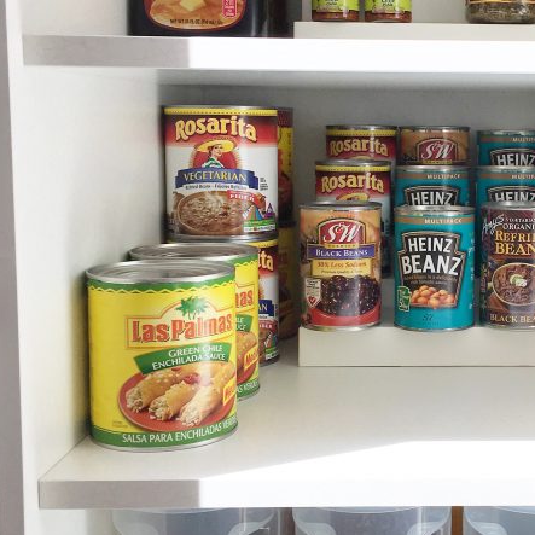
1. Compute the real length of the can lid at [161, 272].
4.0 inches
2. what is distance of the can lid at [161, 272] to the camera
42.2 inches
